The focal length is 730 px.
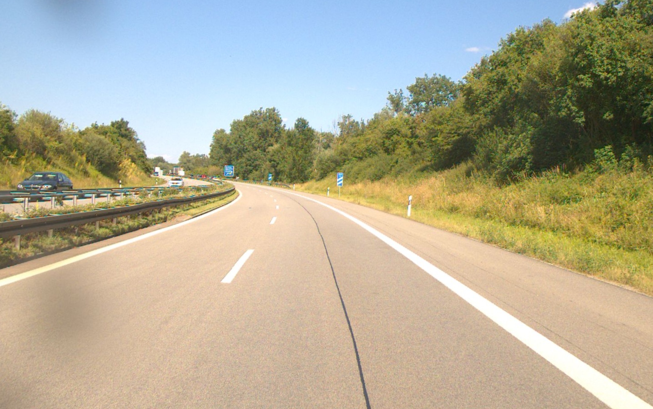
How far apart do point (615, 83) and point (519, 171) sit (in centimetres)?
913

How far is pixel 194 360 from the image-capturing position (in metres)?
6.60

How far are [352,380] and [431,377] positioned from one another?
66 cm

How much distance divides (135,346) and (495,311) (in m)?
4.42

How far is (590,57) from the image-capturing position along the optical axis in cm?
2905

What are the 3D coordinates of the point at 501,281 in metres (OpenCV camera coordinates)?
(2.84, 1.19, 11.93)

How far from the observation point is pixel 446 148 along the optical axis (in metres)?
59.3

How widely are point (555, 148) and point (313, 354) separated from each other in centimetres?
3256

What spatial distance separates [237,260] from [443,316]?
7098mm

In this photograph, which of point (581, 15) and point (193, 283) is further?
point (581, 15)

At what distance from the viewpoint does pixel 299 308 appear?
9368mm

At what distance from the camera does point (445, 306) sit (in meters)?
9.47

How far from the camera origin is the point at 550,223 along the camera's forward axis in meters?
26.6

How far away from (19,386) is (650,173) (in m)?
24.5

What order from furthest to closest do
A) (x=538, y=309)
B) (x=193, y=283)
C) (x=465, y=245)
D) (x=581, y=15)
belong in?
1. (x=581, y=15)
2. (x=465, y=245)
3. (x=193, y=283)
4. (x=538, y=309)

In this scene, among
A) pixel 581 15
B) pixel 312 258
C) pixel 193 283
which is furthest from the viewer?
pixel 581 15

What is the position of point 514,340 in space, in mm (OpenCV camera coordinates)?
(1876, 1294, 7357)

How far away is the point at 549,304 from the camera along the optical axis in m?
9.64

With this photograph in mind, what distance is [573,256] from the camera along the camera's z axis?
601 inches

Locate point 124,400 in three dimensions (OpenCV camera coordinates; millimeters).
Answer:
(-1464, 1350, 5388)

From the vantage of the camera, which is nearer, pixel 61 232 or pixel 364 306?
pixel 364 306

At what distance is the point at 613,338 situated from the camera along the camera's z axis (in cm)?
742

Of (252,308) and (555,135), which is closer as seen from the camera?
(252,308)
